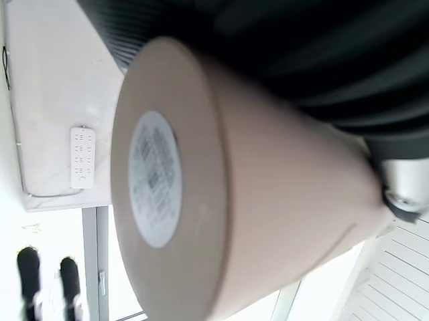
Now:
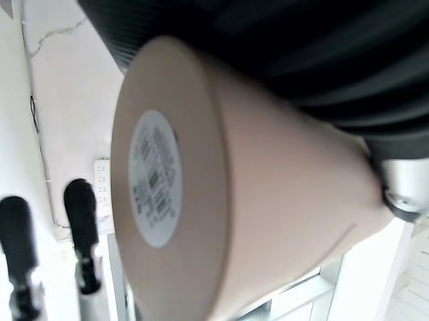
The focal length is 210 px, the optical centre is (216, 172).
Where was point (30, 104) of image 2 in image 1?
[2, 56]
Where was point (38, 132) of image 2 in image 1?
[9, 89]
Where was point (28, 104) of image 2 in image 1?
[0, 56]
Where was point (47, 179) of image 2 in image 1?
[17, 142]
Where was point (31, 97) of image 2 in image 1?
[4, 48]
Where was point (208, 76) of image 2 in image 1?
on the gripper
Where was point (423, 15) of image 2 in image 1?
on the gripper
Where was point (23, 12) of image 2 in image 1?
out of view
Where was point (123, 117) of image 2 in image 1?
on the gripper
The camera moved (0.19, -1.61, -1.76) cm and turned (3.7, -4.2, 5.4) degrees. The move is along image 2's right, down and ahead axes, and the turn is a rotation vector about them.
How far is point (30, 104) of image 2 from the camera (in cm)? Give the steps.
Match in image 1: (2, 56)
Lens distortion: small
Without the rotation = (2, 56) rotated by (-3.7, 4.2, -5.4) degrees = (28, 98)
Shift in y = 98 - 104 = -6 px, too small to triangulate
Depth: about 67.9 cm
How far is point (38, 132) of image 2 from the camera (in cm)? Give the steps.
Match in image 1: (9, 89)
Lens distortion: too large to triangulate
Depth: about 70.7 cm
